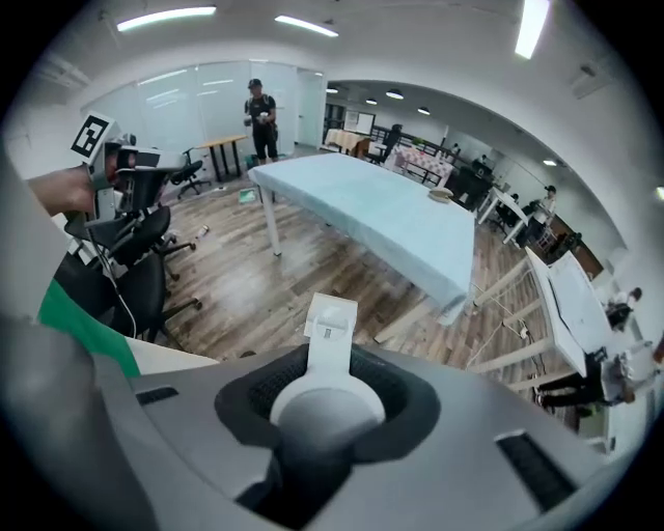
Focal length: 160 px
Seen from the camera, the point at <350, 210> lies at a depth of 57 centimetres.
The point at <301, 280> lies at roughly 123 centimetres from the camera.
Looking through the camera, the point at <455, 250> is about 50 centimetres away.
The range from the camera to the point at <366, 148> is 291 centimetres.
